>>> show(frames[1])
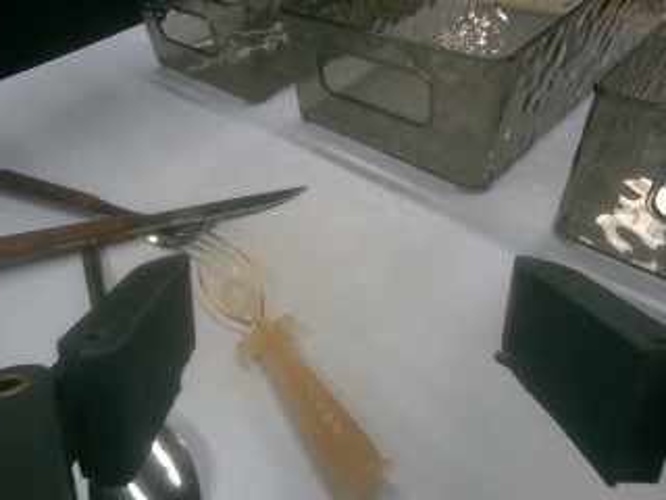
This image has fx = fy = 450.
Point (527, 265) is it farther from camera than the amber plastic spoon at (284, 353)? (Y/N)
N
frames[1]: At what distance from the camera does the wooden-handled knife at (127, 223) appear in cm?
25.5
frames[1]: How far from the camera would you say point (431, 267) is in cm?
22.5
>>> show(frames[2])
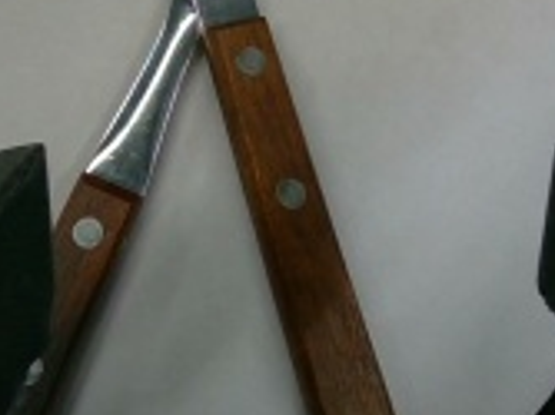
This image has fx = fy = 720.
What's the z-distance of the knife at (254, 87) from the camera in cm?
14.1
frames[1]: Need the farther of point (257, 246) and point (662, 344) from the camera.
point (257, 246)
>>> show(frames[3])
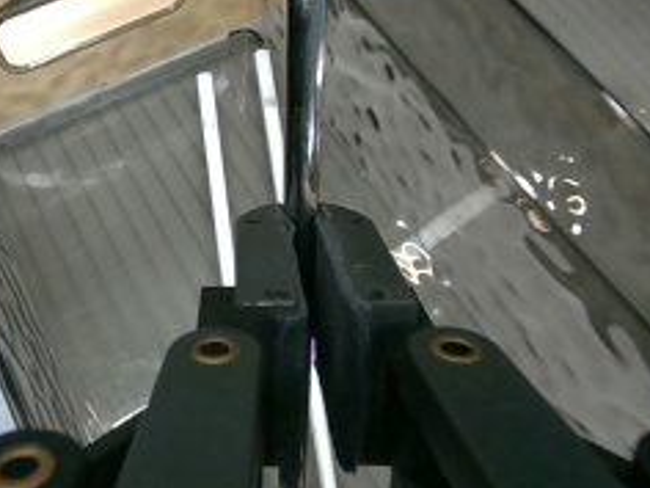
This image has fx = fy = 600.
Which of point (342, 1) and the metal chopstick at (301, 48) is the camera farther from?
point (342, 1)
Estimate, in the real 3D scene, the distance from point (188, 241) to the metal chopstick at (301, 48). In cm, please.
16.6
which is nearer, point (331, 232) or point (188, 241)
point (331, 232)
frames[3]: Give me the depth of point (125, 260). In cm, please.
23.5
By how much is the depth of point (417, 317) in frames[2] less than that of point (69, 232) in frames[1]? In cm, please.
9.8
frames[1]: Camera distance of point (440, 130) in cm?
24.7
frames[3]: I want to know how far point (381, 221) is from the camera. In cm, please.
25.6
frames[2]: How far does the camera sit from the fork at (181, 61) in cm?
14.6
